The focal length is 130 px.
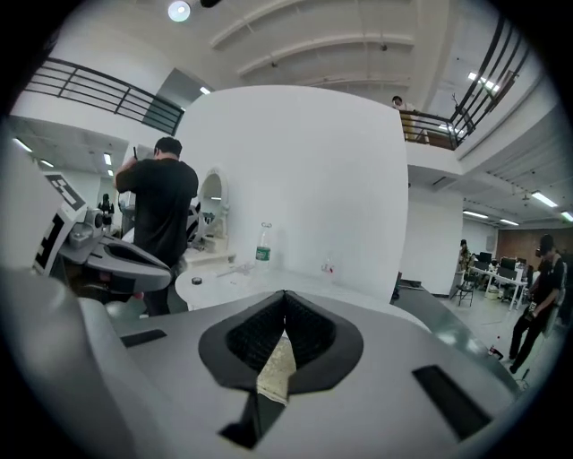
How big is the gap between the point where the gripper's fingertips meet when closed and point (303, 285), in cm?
67.6

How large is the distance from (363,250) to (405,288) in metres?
2.851

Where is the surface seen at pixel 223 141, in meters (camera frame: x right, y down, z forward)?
(-0.722, -0.986, 1.297)

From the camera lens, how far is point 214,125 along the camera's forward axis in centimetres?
141.4

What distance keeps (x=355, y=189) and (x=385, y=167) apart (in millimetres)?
242

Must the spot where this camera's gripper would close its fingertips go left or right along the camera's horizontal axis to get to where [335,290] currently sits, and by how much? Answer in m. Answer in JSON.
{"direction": "right", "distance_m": 0.273}

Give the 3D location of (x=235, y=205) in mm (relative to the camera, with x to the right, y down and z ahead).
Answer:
(-460, -203, 1164)

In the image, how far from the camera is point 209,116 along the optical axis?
1513 mm

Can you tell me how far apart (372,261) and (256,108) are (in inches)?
66.78

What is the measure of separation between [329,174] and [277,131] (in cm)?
60.7

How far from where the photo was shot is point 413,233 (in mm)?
2473

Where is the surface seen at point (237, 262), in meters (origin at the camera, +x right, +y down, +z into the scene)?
(-0.443, 0.304, 1.156)

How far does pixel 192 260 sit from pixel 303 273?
0.797m

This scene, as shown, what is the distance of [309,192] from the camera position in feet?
2.881

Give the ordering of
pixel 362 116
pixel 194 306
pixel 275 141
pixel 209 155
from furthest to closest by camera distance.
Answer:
pixel 209 155, pixel 275 141, pixel 362 116, pixel 194 306

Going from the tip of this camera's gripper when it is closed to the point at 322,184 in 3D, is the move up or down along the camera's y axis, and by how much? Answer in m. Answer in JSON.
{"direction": "up", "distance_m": 0.339}

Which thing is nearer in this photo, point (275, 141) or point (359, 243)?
point (359, 243)

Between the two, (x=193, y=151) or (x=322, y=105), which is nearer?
(x=322, y=105)

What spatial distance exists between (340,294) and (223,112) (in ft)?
7.545

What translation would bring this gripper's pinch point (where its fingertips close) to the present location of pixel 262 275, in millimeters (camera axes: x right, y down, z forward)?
(-139, 231, 674)

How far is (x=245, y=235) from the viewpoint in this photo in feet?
3.626

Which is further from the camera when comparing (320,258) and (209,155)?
(209,155)

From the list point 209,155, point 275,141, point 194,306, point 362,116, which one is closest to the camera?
point 194,306

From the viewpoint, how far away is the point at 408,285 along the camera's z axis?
2.354 metres

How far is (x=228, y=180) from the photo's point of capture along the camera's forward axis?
121.8cm

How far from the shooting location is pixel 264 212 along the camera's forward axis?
3.369 ft

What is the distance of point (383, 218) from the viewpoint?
0.688m
